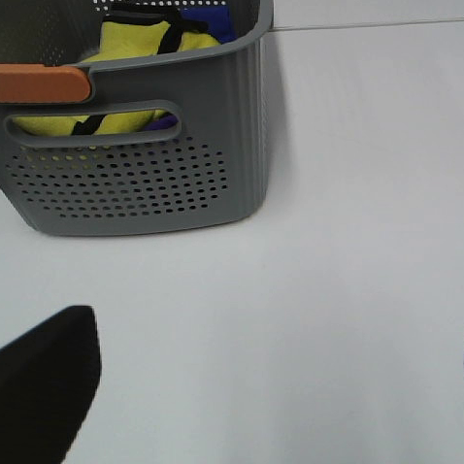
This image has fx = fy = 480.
orange-brown bar pixel: (31, 83)
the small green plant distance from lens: small green plant not found
